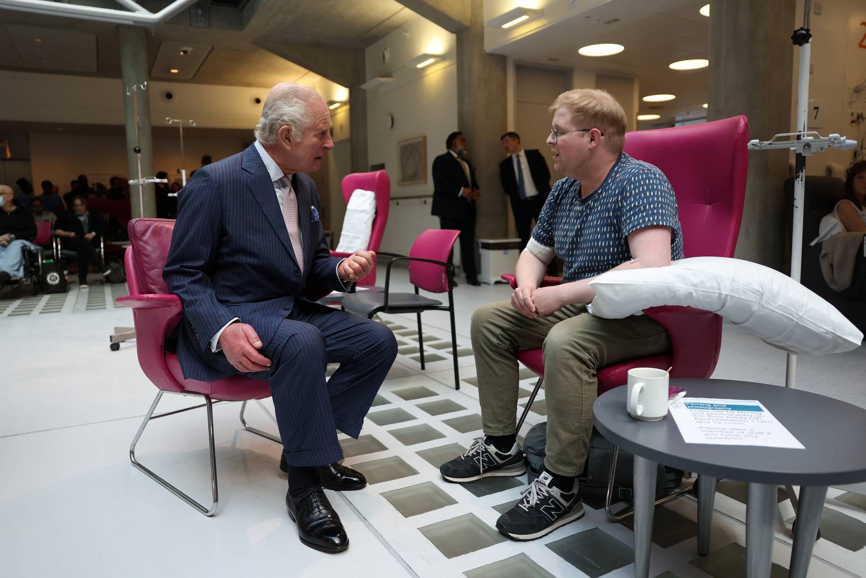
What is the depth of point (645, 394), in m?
1.221
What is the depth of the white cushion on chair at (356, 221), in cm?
372.1
